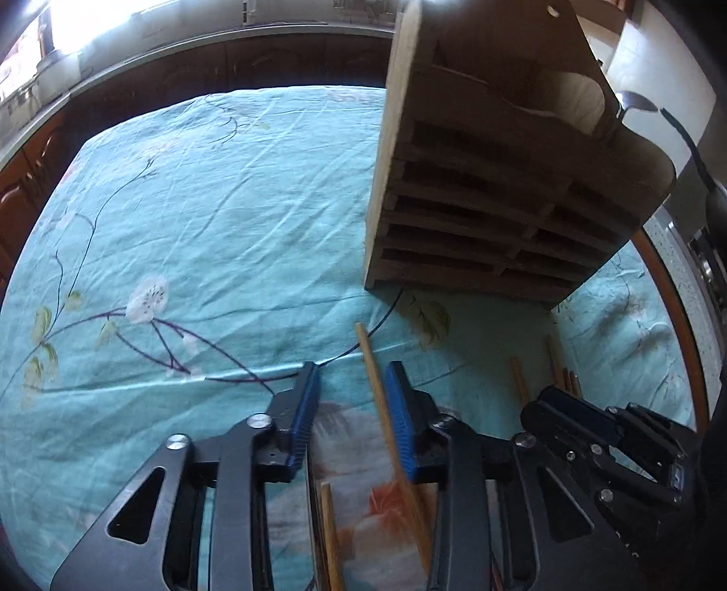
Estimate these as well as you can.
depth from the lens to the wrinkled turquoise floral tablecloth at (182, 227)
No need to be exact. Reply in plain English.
160 mm or so.
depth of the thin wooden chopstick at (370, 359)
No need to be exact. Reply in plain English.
132 mm or so.
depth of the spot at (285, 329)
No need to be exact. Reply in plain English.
135 mm or so.
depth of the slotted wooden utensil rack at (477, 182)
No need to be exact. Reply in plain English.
89 mm or so.
